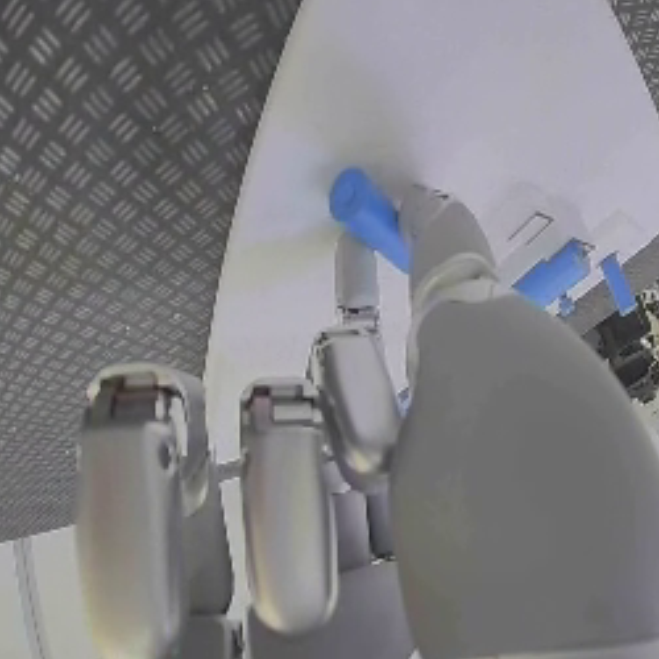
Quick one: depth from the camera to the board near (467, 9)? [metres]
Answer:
0.072 metres.
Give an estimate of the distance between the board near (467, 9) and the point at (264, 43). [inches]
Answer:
2.0 inches.
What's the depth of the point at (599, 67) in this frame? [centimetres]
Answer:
8.8 centimetres.
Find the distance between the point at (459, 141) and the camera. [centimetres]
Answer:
10.8 centimetres.
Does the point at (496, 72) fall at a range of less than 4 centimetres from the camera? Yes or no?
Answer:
No.
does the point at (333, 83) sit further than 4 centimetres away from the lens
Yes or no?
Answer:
Yes.
